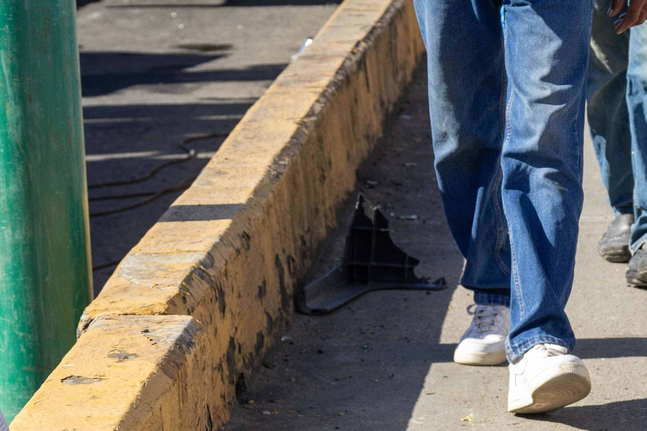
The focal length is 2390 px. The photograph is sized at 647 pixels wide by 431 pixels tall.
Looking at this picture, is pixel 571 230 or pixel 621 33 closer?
pixel 571 230

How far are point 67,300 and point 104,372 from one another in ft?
3.55

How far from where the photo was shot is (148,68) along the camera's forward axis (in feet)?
56.2

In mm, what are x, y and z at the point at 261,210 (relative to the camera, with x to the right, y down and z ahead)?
(-176, -15, 6803)

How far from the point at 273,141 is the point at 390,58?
4.83 m

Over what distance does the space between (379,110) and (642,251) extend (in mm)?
4271

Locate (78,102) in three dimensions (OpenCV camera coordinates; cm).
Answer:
(-60, -28, 584)

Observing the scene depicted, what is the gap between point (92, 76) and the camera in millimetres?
16491

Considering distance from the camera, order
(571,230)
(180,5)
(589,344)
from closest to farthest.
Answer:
(571,230), (589,344), (180,5)

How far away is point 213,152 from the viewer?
1252 centimetres

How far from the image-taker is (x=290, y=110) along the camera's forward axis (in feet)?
28.5

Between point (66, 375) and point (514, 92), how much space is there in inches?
61.6

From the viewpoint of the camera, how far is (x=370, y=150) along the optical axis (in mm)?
10919

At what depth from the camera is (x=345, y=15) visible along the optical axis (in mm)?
12634

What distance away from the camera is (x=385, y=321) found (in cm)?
732

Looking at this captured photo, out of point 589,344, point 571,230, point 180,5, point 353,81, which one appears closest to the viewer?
point 571,230

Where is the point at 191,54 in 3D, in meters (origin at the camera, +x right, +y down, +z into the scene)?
(-1.00, -1.21, 18.09)

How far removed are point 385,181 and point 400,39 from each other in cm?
338

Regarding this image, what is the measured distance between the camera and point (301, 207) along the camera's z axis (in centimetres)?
788

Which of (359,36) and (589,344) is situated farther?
(359,36)

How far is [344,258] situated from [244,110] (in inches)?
264

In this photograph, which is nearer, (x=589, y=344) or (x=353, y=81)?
(x=589, y=344)

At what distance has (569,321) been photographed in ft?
21.2
